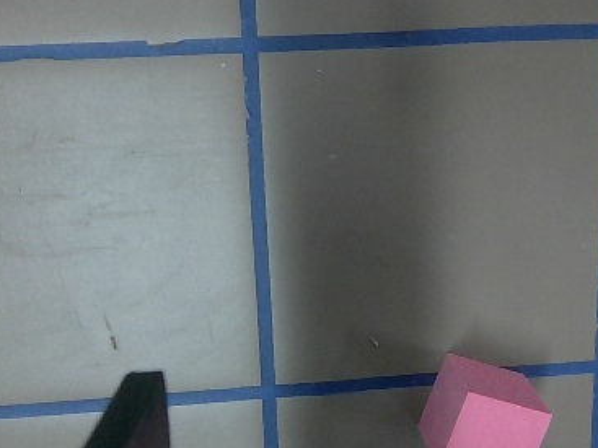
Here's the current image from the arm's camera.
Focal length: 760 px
**Question:** Looking at this photo, what's the depth of the spot at (331, 31) in centimetres? Answer in JSON.
**Answer:** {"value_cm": 47.8}

**Question:** How far into the scene is the spot at (430, 87), counting from the camera in centimetres? Answer in JSON.
**Answer:** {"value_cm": 48.8}

**Question:** Find the real distance, not the image one, between the spot at (421, 139) and the spot at (430, 87). Report lengths in centimetres. Answer in JSON.
**Answer:** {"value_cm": 3.4}

